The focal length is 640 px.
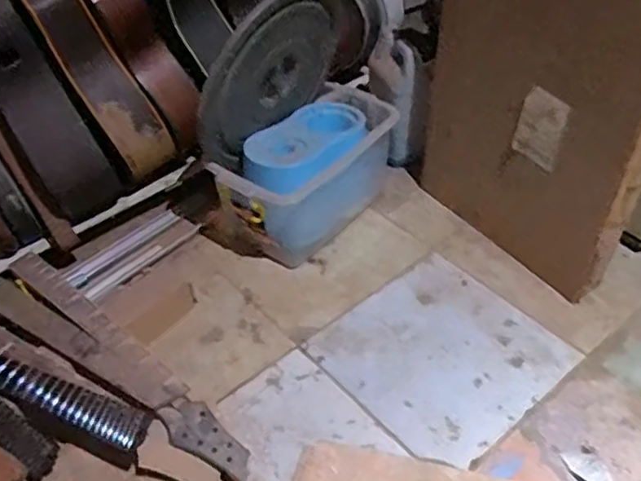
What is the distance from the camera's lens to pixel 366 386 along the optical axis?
1218 millimetres

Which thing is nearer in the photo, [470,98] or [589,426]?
[589,426]

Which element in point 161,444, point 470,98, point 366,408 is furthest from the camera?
point 470,98

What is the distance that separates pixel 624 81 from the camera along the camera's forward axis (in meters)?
1.09

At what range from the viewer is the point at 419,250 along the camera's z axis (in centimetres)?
148.1

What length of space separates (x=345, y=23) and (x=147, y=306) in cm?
85.6

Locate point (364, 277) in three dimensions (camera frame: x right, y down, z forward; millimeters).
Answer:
(97, 81, 1416)

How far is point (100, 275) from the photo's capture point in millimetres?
1415

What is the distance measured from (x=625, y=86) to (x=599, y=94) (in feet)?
0.23

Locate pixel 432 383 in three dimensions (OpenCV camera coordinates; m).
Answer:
(0.211, 0.271, 1.223)

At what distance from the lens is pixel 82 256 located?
1.51 m

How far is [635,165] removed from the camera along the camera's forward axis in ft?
3.60

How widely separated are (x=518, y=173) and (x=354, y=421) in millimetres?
614

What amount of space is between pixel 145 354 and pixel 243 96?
1.791 ft

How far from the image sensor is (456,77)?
1.39 meters

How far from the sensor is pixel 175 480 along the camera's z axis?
1079 millimetres

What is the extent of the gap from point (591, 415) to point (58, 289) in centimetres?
103.6

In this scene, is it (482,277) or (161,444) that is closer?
(161,444)

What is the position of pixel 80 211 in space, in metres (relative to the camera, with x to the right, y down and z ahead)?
(-0.551, -0.066, 1.469)

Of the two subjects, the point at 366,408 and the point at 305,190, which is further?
the point at 305,190

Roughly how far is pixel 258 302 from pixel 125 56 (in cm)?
61.0

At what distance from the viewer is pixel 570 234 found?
50.95 inches

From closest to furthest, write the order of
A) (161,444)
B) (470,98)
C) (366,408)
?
1. (161,444)
2. (366,408)
3. (470,98)
